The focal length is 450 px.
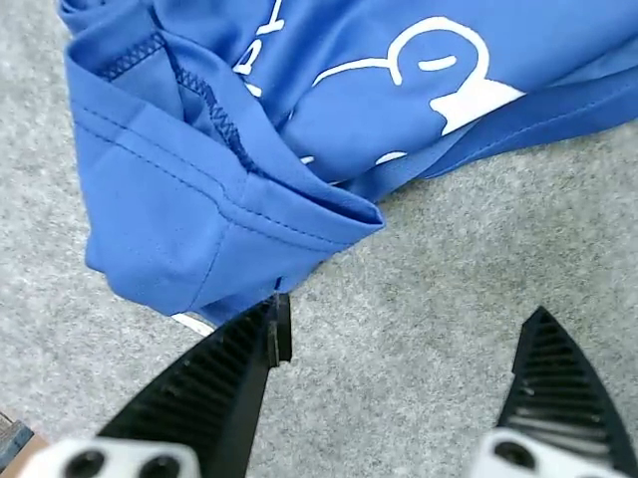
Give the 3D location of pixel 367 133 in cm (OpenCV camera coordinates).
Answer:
(1.8, -3.0, 13.6)

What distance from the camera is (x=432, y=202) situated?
0.626ft

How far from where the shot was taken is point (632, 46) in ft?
0.447

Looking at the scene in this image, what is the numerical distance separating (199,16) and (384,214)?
0.336 ft

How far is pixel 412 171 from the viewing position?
15.8cm

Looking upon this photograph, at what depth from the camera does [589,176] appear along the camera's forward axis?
187 mm

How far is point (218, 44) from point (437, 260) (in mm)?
123

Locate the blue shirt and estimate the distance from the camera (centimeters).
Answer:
(199, 200), 13.6 centimeters

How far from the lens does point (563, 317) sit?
8.08 inches

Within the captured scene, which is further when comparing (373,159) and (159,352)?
(159,352)

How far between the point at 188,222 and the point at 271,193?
29mm

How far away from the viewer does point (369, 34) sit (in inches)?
5.59

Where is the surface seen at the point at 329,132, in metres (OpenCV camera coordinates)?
(0.007, -0.030, 0.136)

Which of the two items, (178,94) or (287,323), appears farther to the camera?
(178,94)

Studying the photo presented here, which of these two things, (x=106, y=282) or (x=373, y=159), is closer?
(x=373, y=159)

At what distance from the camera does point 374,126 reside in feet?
0.446

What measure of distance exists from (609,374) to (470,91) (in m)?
0.166

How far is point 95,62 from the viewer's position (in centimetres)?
14.0
